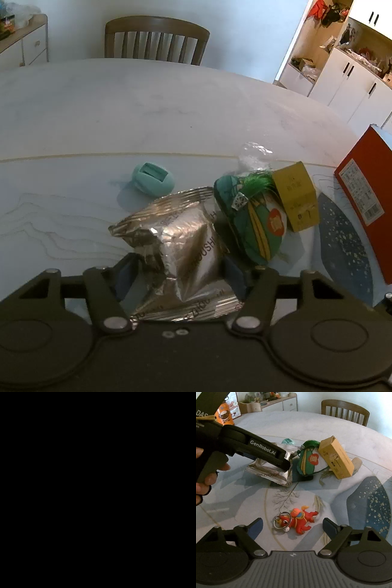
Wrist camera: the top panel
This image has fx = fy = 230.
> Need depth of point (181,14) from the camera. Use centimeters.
81.0 centimeters, roughly.
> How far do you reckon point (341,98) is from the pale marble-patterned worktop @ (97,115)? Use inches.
Roughly 96.1 inches.
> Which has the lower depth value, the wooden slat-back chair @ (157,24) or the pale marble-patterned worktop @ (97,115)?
The pale marble-patterned worktop.
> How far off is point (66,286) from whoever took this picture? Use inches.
Estimated at 3.2 inches.
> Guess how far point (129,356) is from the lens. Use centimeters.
Close to 4.4 centimeters.
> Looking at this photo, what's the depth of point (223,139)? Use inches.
That's 11.4 inches.
